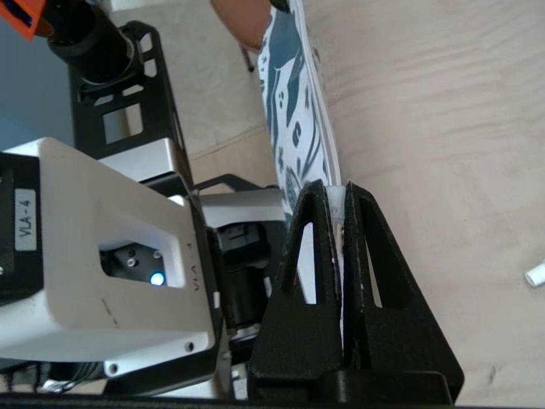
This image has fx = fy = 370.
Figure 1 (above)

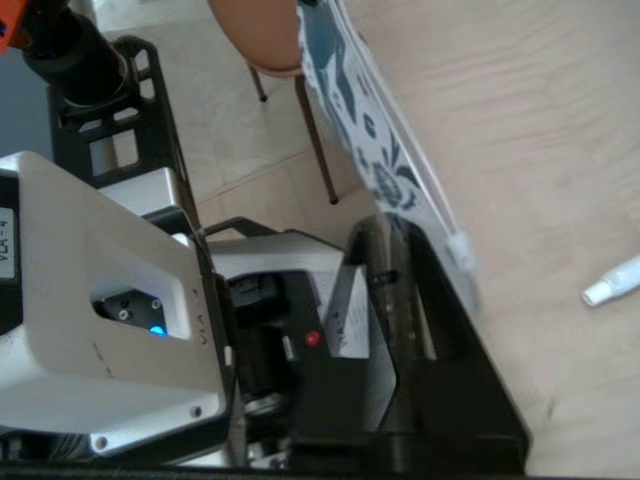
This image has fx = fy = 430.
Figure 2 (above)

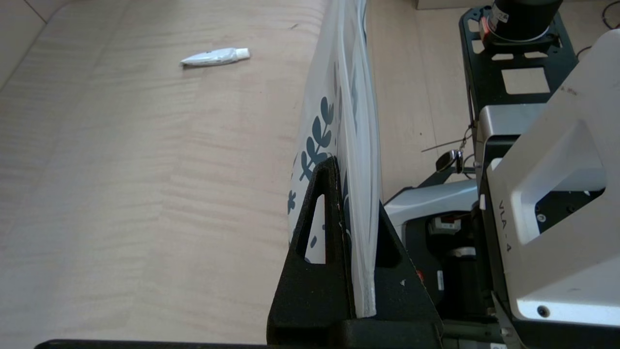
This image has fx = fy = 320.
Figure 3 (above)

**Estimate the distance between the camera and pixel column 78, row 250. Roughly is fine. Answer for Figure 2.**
Around 11 inches.

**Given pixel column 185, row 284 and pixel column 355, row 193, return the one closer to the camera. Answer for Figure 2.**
Pixel column 185, row 284.

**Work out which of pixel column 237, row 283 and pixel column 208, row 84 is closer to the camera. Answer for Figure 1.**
Pixel column 237, row 283.

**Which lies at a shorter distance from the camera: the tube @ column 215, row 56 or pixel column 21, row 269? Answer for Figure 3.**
Pixel column 21, row 269.

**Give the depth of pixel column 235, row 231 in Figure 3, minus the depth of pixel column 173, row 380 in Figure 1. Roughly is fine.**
-7 inches.

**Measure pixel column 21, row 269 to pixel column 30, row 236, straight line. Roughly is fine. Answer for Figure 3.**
Around 1 inch.

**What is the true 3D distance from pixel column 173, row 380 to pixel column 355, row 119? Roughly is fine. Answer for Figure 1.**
Around 14 inches.

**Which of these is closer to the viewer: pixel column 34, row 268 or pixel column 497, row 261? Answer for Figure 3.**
Pixel column 34, row 268.

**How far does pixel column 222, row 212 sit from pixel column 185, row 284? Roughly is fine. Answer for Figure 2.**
Around 33 inches.

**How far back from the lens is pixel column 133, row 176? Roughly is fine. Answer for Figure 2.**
Around 21 inches.

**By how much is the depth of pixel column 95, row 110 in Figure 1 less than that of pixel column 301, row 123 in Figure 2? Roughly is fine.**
28 inches.

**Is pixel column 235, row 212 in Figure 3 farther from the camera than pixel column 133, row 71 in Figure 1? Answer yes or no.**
No.

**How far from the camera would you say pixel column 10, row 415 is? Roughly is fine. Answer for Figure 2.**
Around 11 inches.

